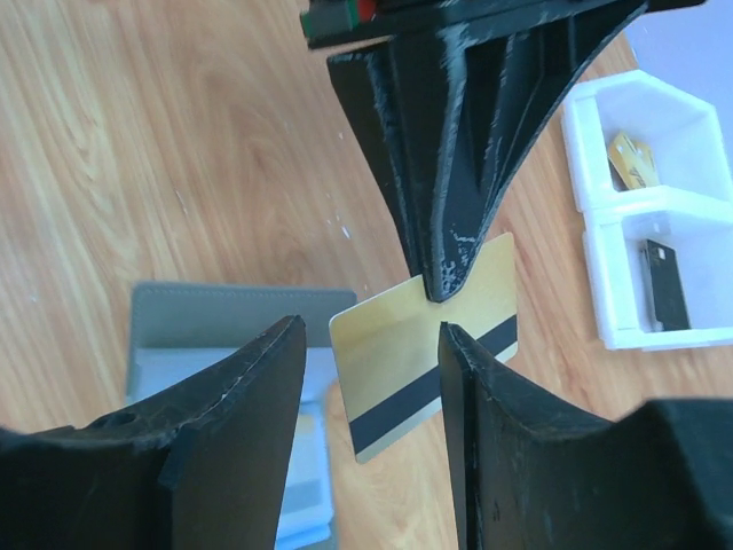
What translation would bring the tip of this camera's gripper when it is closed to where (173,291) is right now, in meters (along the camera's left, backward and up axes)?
(0.081, -0.059, 0.010)

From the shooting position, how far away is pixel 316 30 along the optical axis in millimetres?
144

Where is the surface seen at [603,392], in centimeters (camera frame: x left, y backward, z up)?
(-20.7, -41.9, -10.3)

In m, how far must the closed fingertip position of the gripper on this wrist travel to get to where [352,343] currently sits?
0.007

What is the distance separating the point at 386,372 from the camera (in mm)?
156

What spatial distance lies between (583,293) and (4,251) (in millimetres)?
418

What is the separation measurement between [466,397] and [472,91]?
3.47 inches

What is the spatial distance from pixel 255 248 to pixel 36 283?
0.108 meters

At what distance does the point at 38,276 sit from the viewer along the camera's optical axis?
0.772ft

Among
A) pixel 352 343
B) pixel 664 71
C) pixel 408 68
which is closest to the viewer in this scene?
pixel 408 68

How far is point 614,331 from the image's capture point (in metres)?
0.399

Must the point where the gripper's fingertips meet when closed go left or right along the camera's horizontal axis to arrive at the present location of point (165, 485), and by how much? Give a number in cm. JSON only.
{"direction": "left", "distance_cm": 2.6}

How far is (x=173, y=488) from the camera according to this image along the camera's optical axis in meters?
0.064

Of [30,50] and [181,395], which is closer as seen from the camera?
[181,395]

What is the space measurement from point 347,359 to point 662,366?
1.476 ft

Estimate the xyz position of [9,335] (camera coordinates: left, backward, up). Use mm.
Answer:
(159, -225, -27)

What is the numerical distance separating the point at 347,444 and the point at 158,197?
0.176 m

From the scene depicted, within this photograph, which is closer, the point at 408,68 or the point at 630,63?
the point at 408,68

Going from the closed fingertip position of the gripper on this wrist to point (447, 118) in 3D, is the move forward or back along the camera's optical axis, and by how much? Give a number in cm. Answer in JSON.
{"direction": "back", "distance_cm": 2.8}

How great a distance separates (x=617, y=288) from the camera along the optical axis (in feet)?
1.318

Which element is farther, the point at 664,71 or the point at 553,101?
the point at 664,71

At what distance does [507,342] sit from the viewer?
194 mm

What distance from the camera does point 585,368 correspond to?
0.415 meters

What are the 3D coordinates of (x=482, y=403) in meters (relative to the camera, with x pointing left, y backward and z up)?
(-0.020, -0.085, -0.022)

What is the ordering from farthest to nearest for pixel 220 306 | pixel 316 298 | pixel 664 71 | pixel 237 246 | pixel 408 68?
pixel 664 71 → pixel 237 246 → pixel 316 298 → pixel 220 306 → pixel 408 68

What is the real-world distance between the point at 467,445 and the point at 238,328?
158 mm

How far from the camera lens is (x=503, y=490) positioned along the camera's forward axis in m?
0.066
